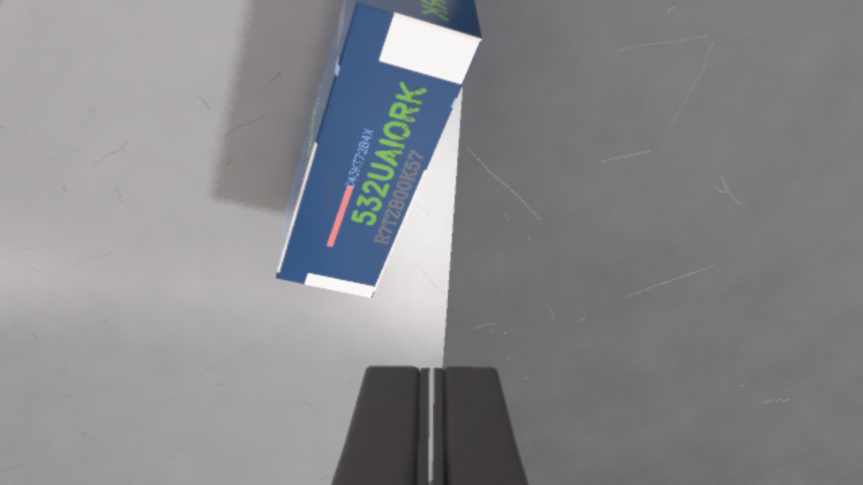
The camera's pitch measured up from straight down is 43 deg.
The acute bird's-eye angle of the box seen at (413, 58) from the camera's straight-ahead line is 22 deg.
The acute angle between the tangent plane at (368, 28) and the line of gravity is 90 deg.
